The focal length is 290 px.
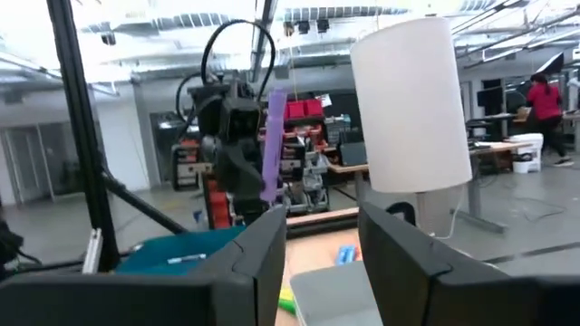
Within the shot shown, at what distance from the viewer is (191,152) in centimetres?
35.9

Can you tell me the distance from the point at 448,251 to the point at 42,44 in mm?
5383

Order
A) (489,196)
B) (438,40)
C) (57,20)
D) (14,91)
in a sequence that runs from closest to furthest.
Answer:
(438,40) < (57,20) < (489,196) < (14,91)

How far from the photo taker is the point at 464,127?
17.42 inches

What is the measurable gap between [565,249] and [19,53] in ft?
21.020

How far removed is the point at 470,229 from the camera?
8.757 ft

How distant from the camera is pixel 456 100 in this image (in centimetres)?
43.0

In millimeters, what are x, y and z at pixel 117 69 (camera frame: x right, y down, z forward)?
(-2825, -1537, 4706)

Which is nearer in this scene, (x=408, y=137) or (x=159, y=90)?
(x=408, y=137)

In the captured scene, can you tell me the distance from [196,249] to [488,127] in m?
5.152

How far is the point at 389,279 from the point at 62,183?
578.6cm

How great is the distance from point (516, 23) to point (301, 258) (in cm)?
600.2

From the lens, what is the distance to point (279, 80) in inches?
179.08

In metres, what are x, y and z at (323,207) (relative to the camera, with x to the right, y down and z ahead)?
(0.264, 0.355, 2.366)

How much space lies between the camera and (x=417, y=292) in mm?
64

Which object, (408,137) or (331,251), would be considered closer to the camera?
(408,137)

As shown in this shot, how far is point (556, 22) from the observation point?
184.04 inches

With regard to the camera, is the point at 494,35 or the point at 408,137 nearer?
the point at 408,137

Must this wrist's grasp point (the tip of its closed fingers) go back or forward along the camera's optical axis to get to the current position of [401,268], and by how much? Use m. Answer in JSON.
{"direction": "back", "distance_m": 0.037}

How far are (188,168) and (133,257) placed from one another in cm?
35.5

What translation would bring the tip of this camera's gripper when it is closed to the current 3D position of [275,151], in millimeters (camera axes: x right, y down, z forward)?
(-27, -31, 200)

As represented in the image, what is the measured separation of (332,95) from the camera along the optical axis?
15.077 feet

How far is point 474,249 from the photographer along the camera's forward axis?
7.508 ft

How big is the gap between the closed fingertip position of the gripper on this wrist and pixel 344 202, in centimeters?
353.2

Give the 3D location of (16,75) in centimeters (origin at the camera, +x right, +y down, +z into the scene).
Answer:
(-405.7, -130.5, 428.2)

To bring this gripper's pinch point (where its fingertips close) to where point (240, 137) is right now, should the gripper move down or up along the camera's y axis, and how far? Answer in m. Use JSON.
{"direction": "up", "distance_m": 0.055}

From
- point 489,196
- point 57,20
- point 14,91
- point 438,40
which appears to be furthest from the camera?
point 14,91
